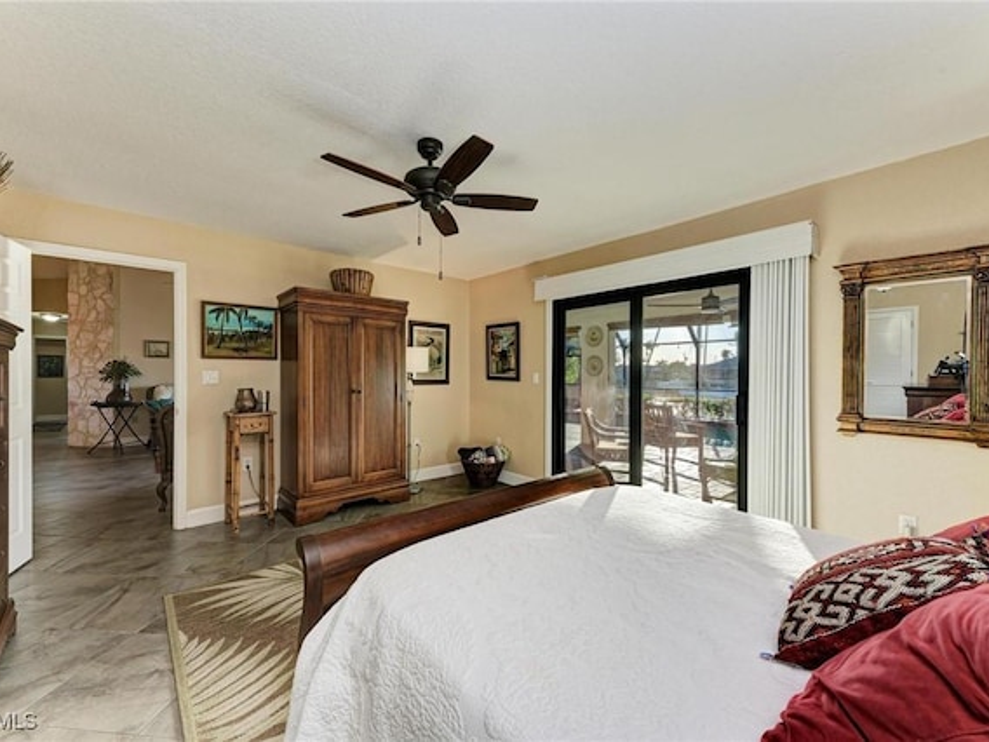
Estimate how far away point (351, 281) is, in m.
4.016
